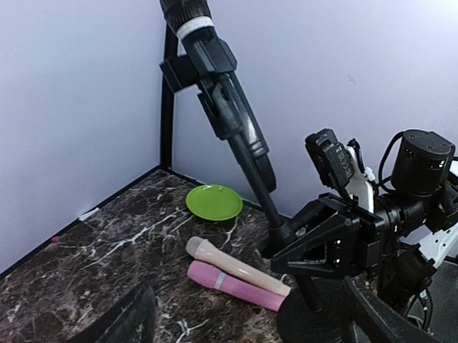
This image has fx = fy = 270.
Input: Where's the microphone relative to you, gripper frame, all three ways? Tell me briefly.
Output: That's 0.030 m to the left, 0.083 m up and 0.156 m forward.
